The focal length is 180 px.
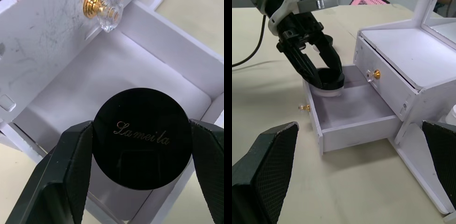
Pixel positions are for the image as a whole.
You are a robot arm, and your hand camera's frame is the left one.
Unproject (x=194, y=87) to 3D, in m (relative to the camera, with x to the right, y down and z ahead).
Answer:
(0.077, -0.023, 0.167)

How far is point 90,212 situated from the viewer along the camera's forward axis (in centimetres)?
10.1

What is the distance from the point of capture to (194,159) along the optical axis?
8.6 cm

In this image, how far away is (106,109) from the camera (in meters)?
0.092

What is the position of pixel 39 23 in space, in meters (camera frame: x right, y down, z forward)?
(-0.033, -0.041, 0.086)

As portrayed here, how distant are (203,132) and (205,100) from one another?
10.0 centimetres

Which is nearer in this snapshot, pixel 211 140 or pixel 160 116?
pixel 211 140

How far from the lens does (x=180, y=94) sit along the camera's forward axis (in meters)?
0.167

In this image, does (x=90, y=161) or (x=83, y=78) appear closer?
(x=90, y=161)

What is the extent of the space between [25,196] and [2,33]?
6.2 centimetres

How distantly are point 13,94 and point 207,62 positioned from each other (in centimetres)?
13.9

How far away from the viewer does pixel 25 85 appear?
98mm

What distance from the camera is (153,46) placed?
0.170 m

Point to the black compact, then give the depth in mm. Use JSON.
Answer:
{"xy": [140, 138], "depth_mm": 89}

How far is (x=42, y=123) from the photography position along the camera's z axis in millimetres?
157

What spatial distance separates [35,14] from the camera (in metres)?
0.082

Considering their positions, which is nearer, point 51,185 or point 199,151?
point 51,185

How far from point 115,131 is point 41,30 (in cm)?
6.0
